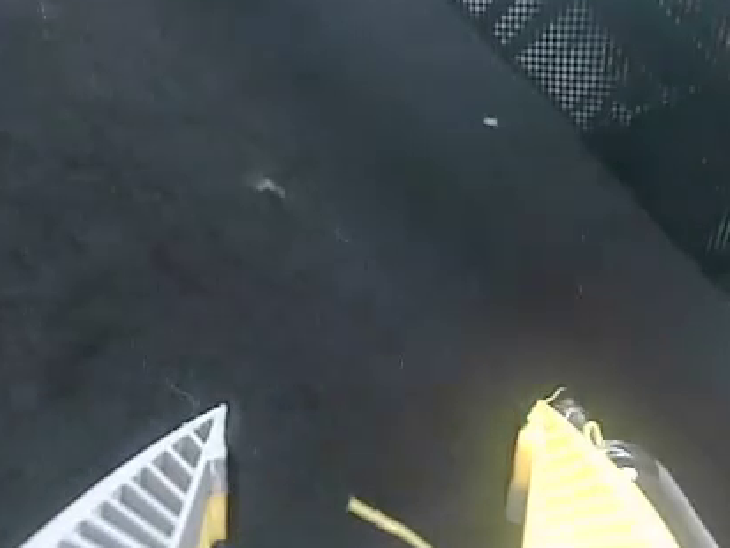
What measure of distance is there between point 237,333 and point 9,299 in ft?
0.207

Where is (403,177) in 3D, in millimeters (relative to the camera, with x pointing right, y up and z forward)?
(16, 39, 328)

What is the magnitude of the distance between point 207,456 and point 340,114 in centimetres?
23.3

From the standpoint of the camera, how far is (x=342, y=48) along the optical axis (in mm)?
360

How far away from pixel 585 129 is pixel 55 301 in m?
0.362

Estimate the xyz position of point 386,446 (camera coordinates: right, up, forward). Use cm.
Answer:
(0.6, -5.2, 23.9)

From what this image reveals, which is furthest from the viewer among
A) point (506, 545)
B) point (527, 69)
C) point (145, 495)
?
point (527, 69)

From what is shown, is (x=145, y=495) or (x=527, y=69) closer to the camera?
(x=145, y=495)

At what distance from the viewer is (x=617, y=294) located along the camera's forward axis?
37.3 centimetres

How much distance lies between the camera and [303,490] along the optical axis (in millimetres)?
213

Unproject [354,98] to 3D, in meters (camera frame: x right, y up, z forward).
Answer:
(-0.005, 0.074, 0.343)

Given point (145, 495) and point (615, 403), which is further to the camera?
point (615, 403)

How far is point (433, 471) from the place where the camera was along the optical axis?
0.805ft

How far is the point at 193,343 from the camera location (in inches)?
8.76

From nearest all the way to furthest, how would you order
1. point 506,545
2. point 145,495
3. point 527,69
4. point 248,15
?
1. point 145,495
2. point 506,545
3. point 248,15
4. point 527,69

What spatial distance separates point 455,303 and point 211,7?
15.1 cm

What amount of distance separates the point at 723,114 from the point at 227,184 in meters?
0.291

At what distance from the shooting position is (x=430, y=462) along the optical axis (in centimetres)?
24.7

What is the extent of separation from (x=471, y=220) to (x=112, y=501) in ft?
0.831

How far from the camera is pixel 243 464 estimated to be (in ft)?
0.682

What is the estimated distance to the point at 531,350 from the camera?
0.310m

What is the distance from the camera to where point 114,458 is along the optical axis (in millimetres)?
190

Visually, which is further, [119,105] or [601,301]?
[601,301]
